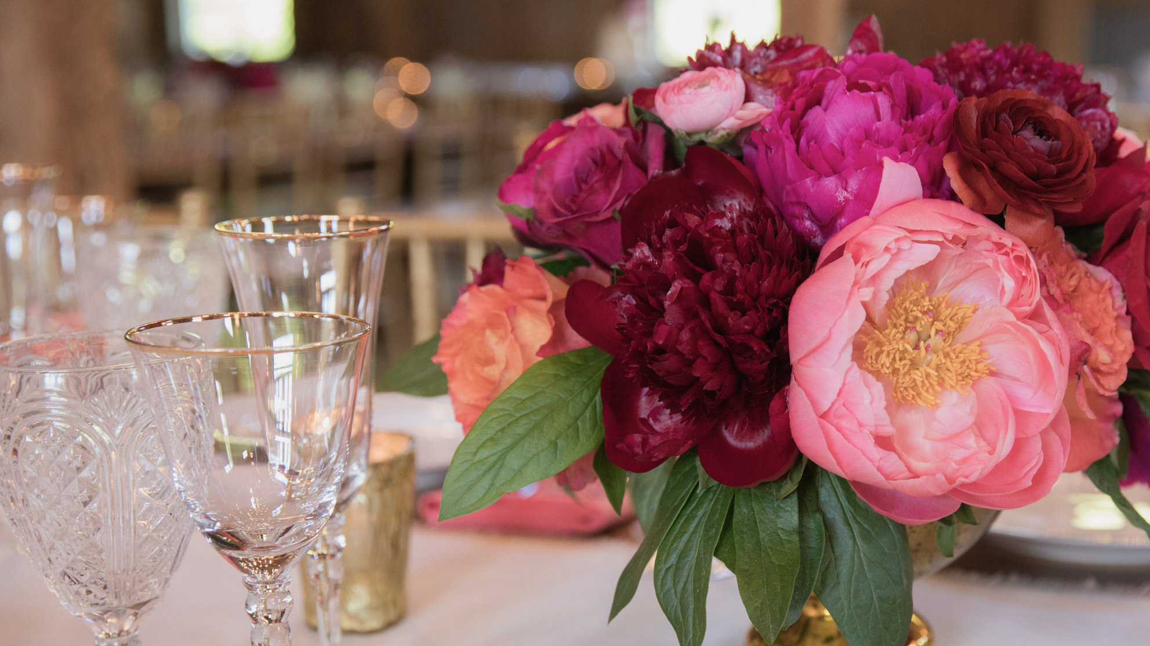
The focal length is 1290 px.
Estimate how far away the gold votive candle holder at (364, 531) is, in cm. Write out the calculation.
Endpoints: (375, 430), (359, 632)
Actual span: about 12.0 cm
Span in pixels = sqrt((375 - 359)^2 + (632 - 430)^2) = 203 px
Distance from the camera = focal length * actual span / span in pixels = 1290 * 12.0 / 203 = 76.3 cm
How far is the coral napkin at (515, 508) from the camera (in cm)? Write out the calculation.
Endpoints: (417, 505), (632, 505)
Actual span: about 15.8 cm
Span in pixels = 632 - 417 = 215 px
Distance from the camera = focal length * actual span / span in pixels = 1290 * 15.8 / 215 = 94.8 cm
